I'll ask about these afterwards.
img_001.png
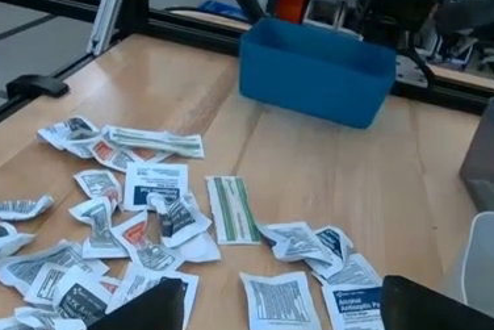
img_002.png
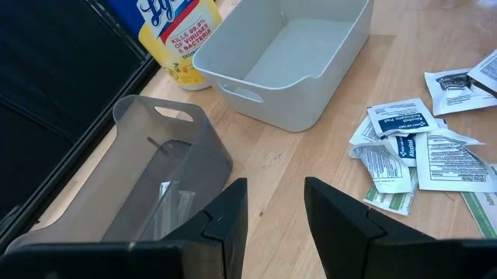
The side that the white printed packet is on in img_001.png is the right.
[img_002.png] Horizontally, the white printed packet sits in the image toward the right.
